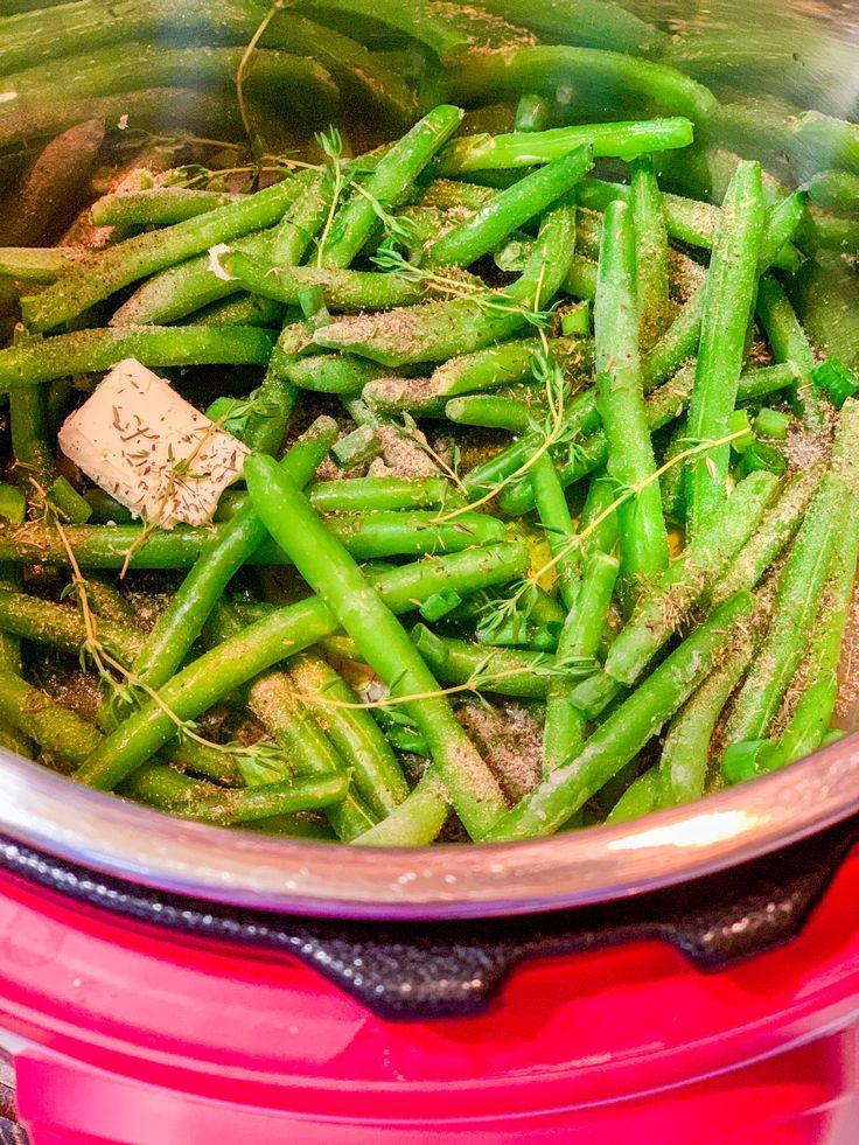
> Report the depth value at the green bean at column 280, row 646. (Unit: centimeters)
I'd estimate 27.2 centimeters.
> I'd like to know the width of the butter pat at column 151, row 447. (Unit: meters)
Around 0.028 meters across.
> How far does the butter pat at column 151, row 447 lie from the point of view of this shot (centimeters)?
It's 29.7 centimeters away.
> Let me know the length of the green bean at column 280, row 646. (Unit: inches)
Best guess, 4.1 inches.
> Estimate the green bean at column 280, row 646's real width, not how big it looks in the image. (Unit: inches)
0.4 inches or so.
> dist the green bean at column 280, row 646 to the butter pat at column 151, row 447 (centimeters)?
Somewhere around 6.1 centimeters.
